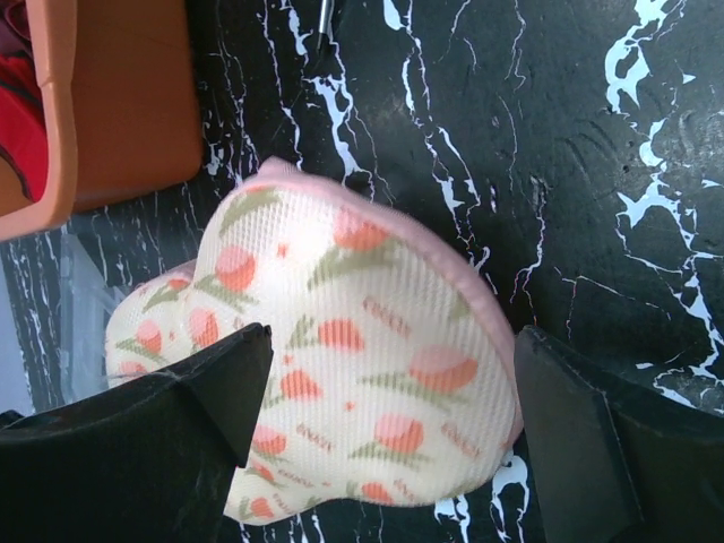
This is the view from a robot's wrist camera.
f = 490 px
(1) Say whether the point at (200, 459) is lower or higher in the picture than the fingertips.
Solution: Lower
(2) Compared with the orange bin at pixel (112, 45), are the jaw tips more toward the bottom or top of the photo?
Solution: Bottom
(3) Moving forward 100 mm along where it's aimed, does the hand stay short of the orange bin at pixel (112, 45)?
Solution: Yes
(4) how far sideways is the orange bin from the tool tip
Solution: 168 mm left
